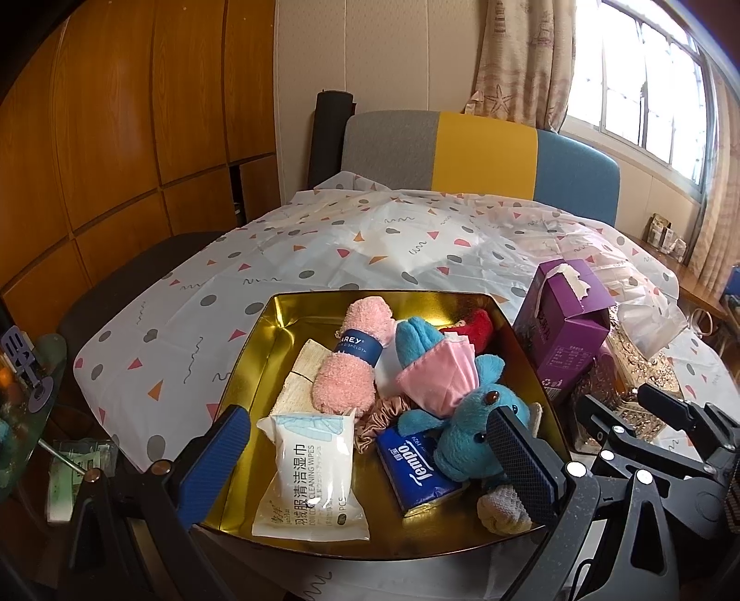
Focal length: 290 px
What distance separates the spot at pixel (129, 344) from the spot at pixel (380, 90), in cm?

134.1 cm

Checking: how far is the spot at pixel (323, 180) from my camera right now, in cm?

111.8 cm

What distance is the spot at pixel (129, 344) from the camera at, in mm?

336 mm

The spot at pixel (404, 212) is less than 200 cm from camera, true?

yes

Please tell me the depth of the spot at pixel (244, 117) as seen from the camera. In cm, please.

98.2 cm

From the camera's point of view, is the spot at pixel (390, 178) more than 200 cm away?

no

